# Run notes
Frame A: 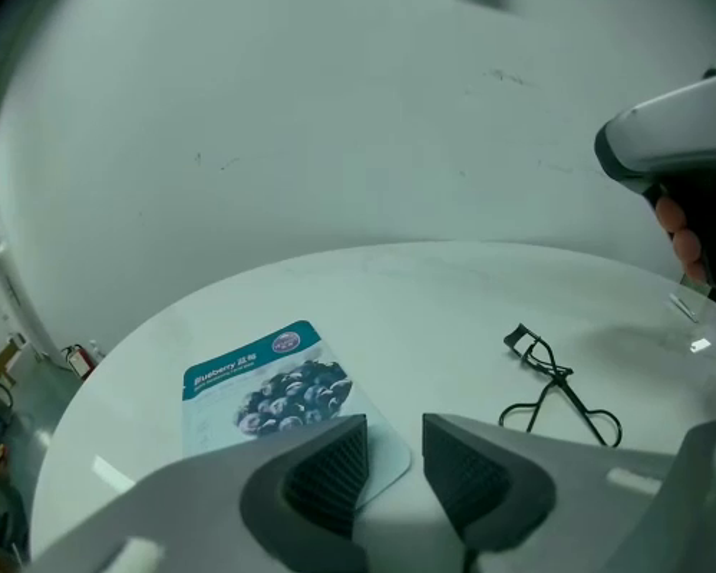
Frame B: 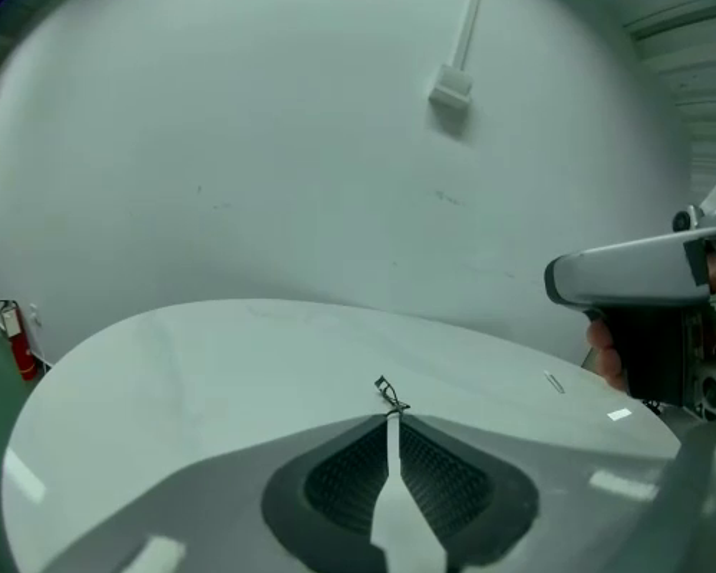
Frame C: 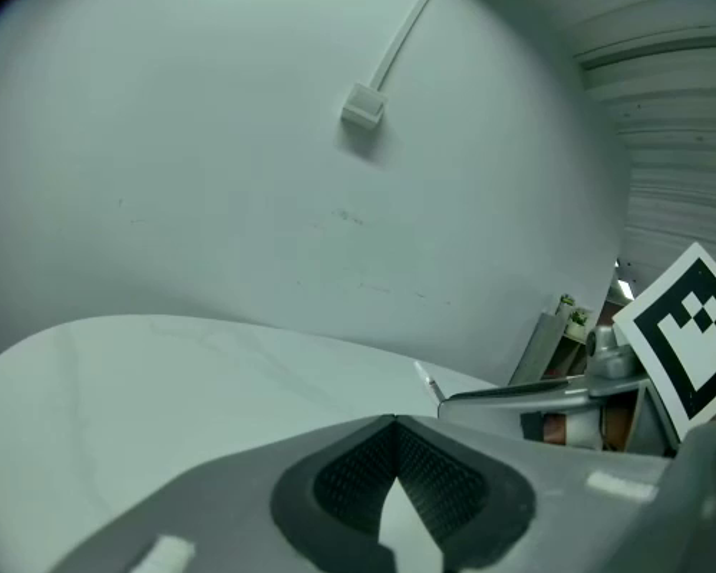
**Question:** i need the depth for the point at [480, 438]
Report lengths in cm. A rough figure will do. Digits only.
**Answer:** 7

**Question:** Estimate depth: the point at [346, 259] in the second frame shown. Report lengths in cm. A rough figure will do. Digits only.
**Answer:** 50

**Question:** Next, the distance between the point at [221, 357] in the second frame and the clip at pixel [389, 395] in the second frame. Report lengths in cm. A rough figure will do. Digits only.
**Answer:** 23

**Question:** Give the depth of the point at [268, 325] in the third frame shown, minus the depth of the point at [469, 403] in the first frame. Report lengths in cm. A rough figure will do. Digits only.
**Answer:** 42

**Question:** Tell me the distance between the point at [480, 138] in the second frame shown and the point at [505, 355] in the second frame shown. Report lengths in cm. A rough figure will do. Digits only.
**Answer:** 54

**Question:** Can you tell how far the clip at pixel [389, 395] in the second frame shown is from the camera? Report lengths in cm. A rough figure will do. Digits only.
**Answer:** 26

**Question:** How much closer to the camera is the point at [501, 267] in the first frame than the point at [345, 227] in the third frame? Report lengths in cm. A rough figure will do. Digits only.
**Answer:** 25

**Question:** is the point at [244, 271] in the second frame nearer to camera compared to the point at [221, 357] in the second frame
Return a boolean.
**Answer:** false

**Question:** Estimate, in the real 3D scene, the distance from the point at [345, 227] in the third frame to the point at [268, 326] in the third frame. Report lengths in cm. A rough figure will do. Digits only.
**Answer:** 31

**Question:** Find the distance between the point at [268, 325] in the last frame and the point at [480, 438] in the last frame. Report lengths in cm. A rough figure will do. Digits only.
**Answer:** 54

